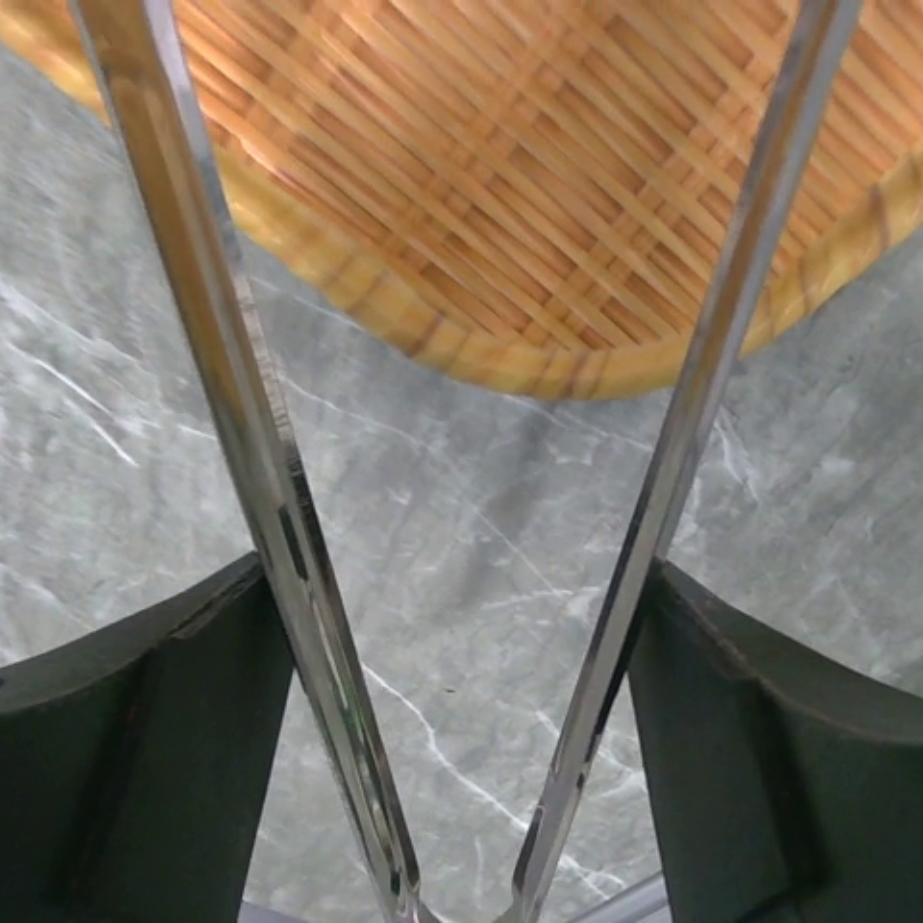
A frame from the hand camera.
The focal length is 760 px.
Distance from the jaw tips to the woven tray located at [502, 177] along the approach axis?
Around 4.9 centimetres forward.
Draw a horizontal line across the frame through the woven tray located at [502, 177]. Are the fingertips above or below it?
The fingertips appear below the woven tray located at [502, 177] in the frame.
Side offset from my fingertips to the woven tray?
Maybe 0.7 centimetres right.
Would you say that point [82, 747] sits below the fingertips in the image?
Yes.
